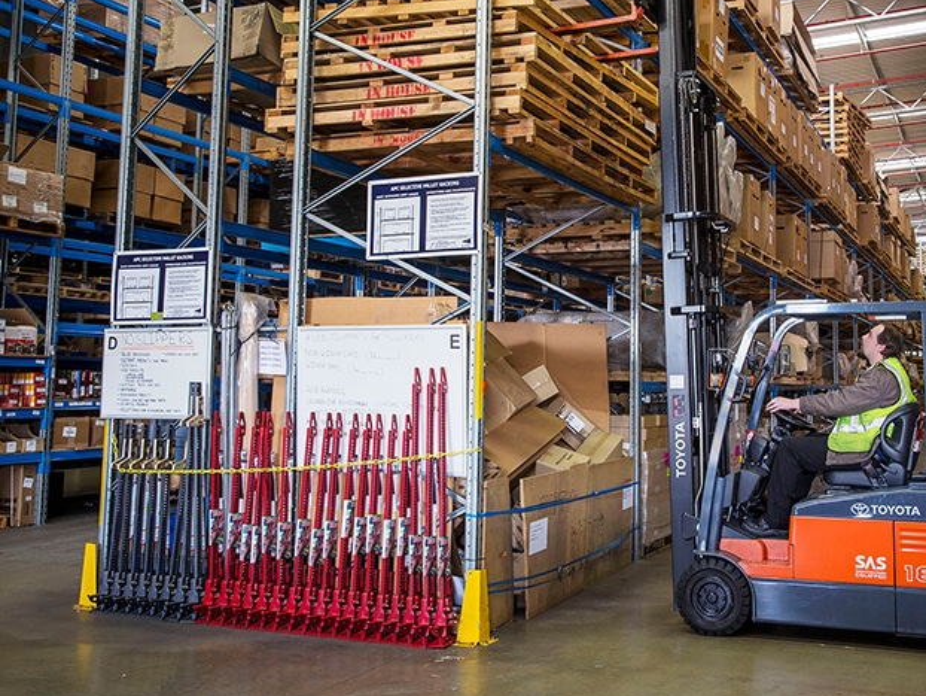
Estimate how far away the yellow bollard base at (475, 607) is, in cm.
521.1
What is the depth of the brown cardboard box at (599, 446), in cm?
728.1
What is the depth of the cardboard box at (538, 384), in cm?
696.5
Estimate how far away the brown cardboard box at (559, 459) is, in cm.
663.3
